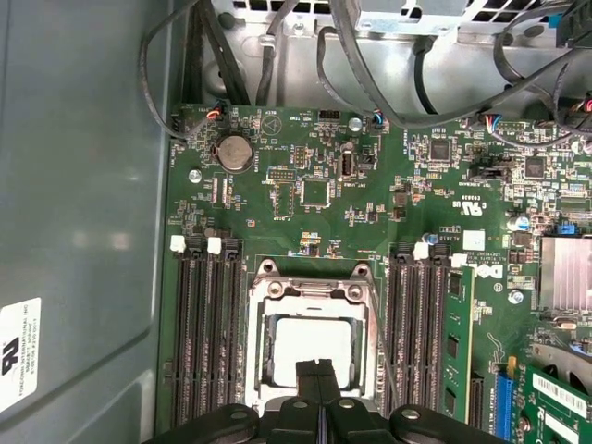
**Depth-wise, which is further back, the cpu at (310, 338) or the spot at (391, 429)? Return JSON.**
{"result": "cpu at (310, 338)"}

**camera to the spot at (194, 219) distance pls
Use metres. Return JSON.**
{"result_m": 0.219}

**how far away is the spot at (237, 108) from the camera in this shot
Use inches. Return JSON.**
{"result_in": 8.7}

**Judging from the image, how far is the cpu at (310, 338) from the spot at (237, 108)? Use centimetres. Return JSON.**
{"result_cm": 14.2}

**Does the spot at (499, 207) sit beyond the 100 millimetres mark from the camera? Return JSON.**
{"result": true}

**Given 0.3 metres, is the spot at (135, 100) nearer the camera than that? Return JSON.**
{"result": true}

